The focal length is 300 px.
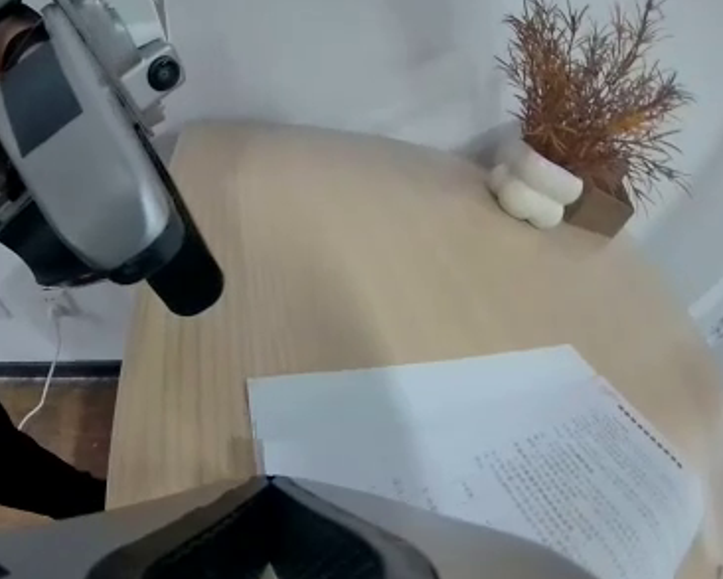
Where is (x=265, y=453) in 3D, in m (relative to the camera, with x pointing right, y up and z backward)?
(-0.036, -0.067, -0.106)

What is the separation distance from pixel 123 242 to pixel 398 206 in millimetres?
267

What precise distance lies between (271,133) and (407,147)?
20.2cm

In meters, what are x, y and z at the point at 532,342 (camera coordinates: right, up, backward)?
(0.130, -0.036, -0.221)

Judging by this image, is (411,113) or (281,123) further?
(411,113)

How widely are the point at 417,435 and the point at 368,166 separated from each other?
0.974 feet

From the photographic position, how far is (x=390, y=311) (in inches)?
7.52

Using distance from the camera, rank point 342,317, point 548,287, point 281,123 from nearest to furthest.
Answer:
point 342,317, point 548,287, point 281,123

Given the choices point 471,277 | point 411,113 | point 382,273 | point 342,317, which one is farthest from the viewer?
point 411,113

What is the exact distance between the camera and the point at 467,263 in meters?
0.263

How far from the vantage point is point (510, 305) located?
0.244 meters

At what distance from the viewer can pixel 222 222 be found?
203 millimetres

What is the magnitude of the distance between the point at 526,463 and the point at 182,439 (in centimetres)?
16.3

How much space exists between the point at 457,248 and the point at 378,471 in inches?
8.28

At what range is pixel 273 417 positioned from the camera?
0.387 ft

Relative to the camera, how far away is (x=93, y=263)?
50 mm

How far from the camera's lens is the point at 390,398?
0.145 m

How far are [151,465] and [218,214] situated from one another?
18.0 cm

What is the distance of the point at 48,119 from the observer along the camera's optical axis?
0.137 feet

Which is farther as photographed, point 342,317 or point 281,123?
point 281,123

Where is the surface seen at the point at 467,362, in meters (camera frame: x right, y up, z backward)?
(0.065, -0.043, -0.182)

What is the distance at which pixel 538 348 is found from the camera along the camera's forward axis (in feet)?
0.718

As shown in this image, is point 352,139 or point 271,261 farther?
point 352,139
